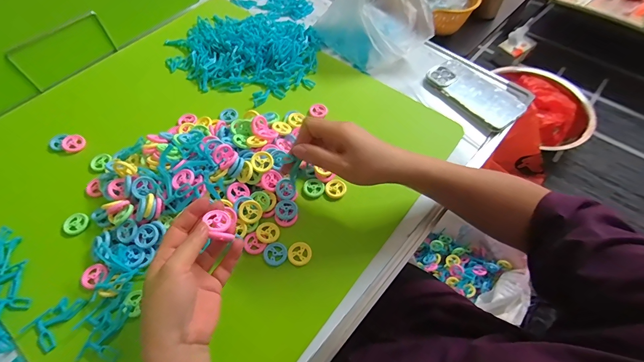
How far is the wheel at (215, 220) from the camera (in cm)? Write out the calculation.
Edges: (202, 219), (232, 219)
Physical size parallel to the image plane ≈ 3.3 cm
Apparent size = 232 − 202 = 30 px
Focal length ≈ 320 px
Distance from the camera = focal length × physical size / apparent size = 320 × 3.3 / 30 = 35.2 cm
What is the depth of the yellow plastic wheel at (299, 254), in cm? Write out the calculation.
Edges: (300, 241), (299, 266)
Physical size parallel to the image plane ≈ 3.2 cm
Apparent size = √((300 − 299)² + (266 − 241)²) = 25 px
Distance from the camera = focal length × physical size / apparent size = 320 × 3.2 / 25 = 41.0 cm
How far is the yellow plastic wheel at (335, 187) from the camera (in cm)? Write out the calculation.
Edges: (324, 189), (347, 189)
Physical size parallel to the image plane ≈ 3.2 cm
Apparent size = 347 − 324 = 23 px
Distance from the camera = focal length × physical size / apparent size = 320 × 3.2 / 23 = 44.5 cm
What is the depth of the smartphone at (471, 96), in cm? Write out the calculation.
Edges: (438, 65), (516, 118)
Physical size parallel to the image plane ≈ 16.7 cm
Apparent size = √((516 − 438)² + (118 − 65)²) = 94 px
Distance from the camera = focal length × physical size / apparent size = 320 × 16.7 / 94 = 56.9 cm
